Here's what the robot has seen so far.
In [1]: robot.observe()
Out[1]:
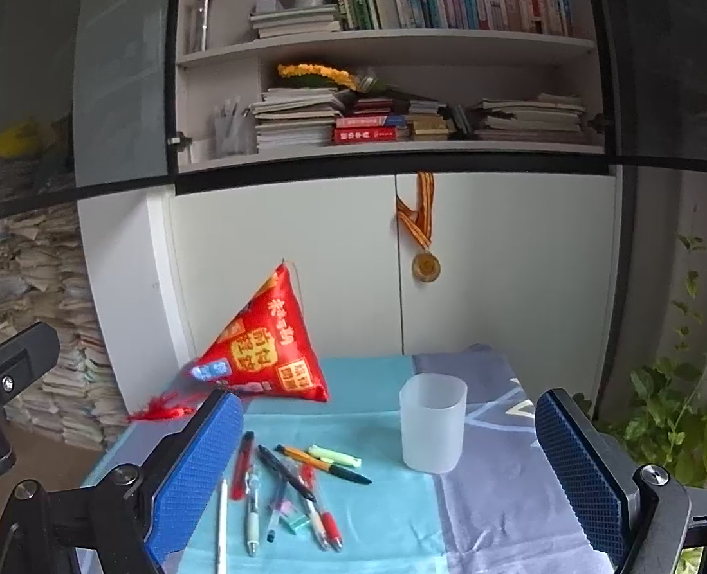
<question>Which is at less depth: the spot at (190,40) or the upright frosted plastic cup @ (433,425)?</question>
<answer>the upright frosted plastic cup @ (433,425)</answer>
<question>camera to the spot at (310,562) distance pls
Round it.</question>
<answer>about 30 centimeters</answer>
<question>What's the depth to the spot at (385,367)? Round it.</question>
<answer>about 65 centimeters</answer>
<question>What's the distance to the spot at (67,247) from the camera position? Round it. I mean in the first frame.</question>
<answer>about 90 centimeters</answer>
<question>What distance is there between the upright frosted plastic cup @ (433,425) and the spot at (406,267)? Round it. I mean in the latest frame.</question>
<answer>about 50 centimeters</answer>
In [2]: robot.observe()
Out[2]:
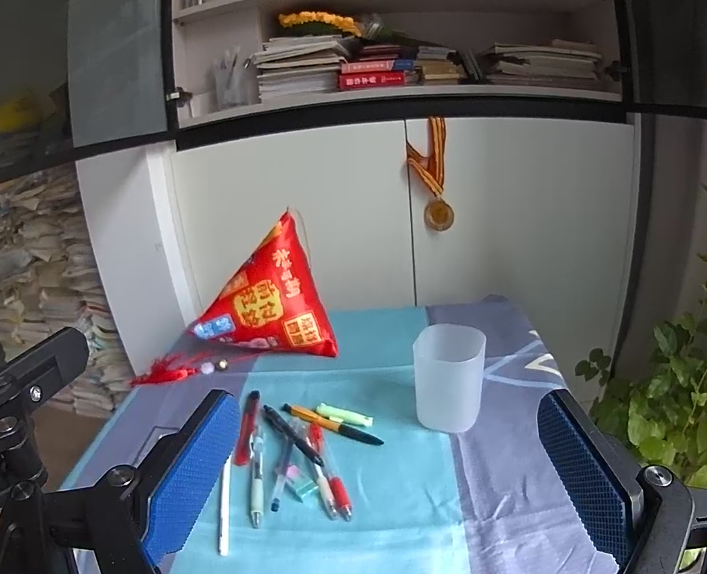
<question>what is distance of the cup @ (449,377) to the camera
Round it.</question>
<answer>about 35 centimeters</answer>
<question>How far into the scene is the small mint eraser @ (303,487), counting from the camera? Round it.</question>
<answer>about 33 centimeters</answer>
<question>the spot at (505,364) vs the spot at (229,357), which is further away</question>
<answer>the spot at (229,357)</answer>
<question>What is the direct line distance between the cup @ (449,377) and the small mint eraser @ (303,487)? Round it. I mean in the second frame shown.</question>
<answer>about 17 centimeters</answer>
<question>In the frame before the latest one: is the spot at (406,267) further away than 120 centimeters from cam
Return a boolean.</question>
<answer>false</answer>
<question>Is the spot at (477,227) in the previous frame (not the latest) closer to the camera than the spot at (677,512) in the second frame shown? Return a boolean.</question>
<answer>false</answer>
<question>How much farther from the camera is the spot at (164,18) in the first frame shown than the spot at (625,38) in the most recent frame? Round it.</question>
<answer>11 centimeters</answer>
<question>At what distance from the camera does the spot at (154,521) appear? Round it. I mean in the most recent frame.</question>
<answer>about 6 centimeters</answer>
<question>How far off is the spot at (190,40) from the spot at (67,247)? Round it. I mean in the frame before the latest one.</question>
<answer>about 64 centimeters</answer>
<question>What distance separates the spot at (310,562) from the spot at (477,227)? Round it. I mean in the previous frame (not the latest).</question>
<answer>about 70 centimeters</answer>
